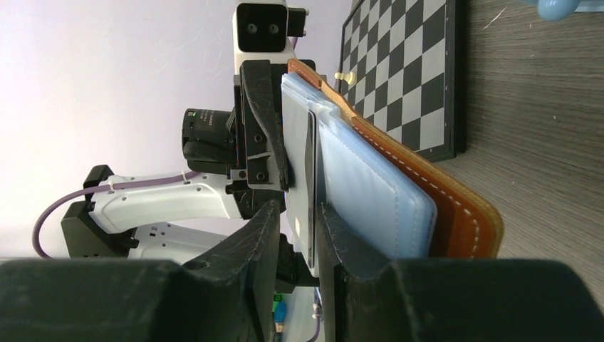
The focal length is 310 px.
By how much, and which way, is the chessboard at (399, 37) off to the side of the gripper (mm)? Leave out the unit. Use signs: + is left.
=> -122
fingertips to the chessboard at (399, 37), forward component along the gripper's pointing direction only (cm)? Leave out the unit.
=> 29.3
